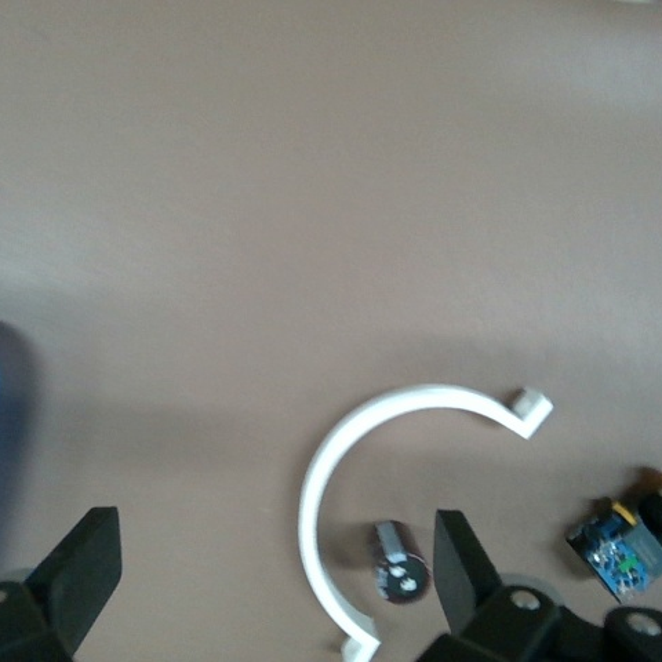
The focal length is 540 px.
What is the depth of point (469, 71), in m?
0.320
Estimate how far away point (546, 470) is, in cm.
32.9
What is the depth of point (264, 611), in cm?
33.0
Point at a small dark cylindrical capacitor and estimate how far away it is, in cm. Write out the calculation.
Pixel: (403, 575)
Opposite edges: (393, 522), (407, 603)
Apparent span = sqrt((407 - 393)^2 + (603 - 522)^2) = 82 px
Physical span: about 4.6 cm
Distance = focal length * physical span / apparent span = 540 * 4.6 / 82 = 30.3 cm
